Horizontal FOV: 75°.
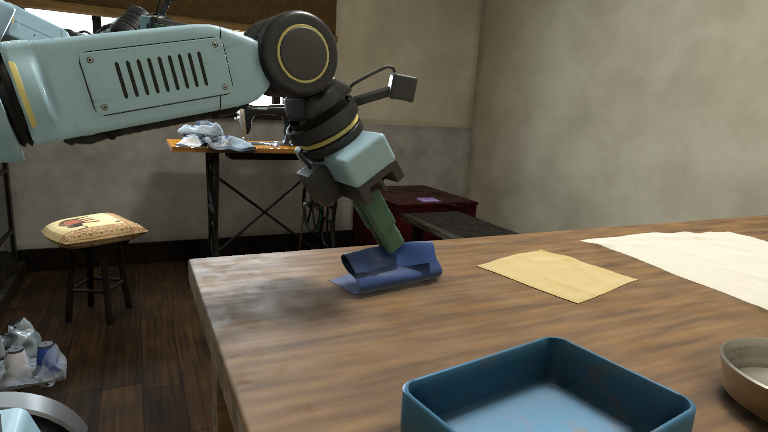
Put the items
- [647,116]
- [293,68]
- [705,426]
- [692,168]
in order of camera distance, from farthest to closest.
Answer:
[647,116]
[692,168]
[293,68]
[705,426]

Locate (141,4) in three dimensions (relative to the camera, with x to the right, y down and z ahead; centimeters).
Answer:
(-129.3, -112.8, 267.5)

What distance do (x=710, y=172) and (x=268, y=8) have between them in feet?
8.145

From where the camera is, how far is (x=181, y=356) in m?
1.940

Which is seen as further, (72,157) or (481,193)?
(481,193)

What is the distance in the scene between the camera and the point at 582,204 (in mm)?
2890

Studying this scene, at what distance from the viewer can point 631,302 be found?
52.6 centimetres

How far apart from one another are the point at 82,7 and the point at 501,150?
8.561 feet

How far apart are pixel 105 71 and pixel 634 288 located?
0.557 meters

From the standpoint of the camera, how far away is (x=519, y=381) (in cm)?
34.0

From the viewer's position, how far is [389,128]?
350.1 centimetres

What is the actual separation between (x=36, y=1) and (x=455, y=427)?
9.890 ft

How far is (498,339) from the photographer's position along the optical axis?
1.384ft

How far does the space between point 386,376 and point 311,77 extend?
242 mm

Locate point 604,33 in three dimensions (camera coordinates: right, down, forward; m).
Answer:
(1.189, -0.984, 2.706)

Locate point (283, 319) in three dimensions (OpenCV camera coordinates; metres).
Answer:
(-0.087, 0.090, 0.436)

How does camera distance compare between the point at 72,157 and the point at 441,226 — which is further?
the point at 72,157

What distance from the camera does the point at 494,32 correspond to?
11.547ft

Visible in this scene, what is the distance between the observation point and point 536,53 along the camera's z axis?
3.165 m

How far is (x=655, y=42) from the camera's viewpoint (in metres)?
2.445

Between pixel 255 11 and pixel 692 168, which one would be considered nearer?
pixel 692 168

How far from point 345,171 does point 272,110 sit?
2.320 metres

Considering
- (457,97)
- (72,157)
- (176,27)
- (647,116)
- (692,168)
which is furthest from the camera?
(457,97)
